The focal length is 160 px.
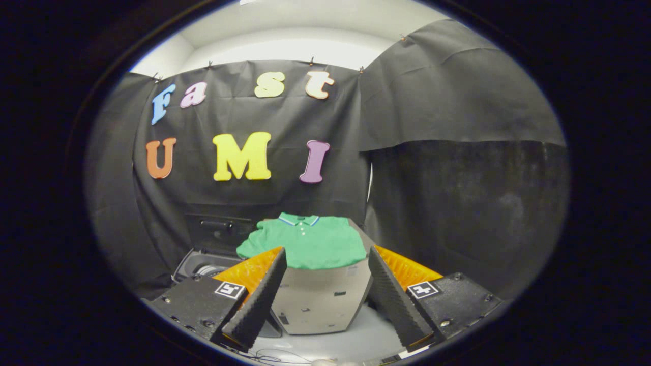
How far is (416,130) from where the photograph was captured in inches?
19.43

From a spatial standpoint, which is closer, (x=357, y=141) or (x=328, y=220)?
(x=328, y=220)

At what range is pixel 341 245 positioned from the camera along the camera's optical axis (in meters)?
0.448

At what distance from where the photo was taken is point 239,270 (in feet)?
0.301

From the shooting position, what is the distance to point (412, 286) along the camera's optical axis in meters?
0.068

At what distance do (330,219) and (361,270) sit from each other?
0.862ft

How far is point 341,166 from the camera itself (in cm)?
97.2

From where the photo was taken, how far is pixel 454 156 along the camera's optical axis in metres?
0.440

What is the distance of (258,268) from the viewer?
3.94 inches

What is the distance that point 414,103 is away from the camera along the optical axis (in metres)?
0.479

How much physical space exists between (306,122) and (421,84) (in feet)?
2.235

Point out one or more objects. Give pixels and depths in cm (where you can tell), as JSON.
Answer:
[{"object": "white tabletop", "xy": [366, 338]}, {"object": "light grey box", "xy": [318, 300], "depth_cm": 43.9}, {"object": "dark washing machine", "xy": [196, 264]}, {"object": "green polo shirt", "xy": [307, 242], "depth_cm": 45.6}]

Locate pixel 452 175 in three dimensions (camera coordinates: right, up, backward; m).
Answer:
(0.432, 0.040, -0.456)

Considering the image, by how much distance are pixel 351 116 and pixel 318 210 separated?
2.314ft

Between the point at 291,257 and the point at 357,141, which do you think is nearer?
the point at 291,257

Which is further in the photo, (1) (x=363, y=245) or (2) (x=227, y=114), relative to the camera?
(2) (x=227, y=114)

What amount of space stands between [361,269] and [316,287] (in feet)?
0.524

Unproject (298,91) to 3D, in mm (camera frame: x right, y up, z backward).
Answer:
(-195, 664, -847)
